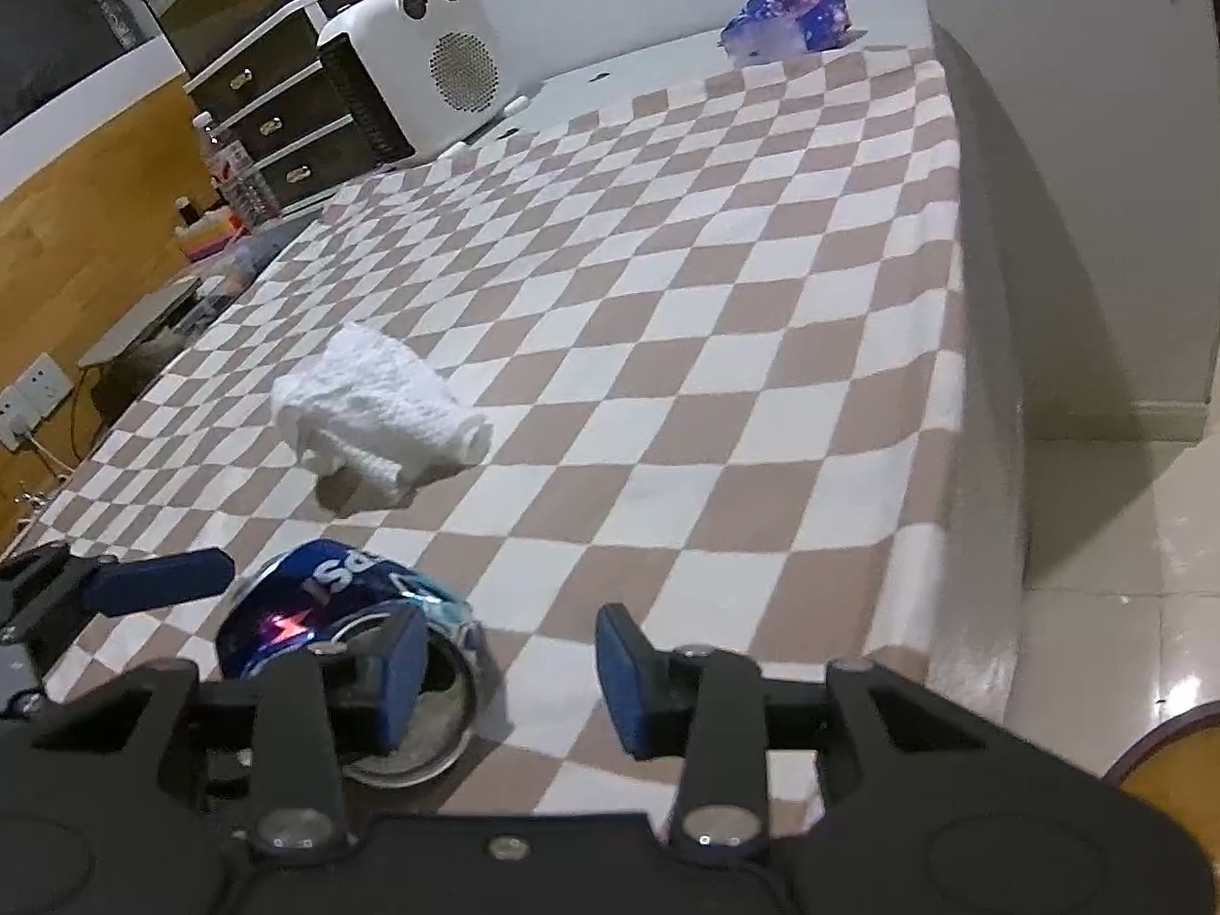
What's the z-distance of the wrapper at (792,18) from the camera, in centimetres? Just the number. 53.9
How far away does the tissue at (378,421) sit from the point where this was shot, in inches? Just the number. 13.0
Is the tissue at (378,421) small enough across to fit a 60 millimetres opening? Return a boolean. false
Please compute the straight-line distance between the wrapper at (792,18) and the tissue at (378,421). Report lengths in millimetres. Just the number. 528
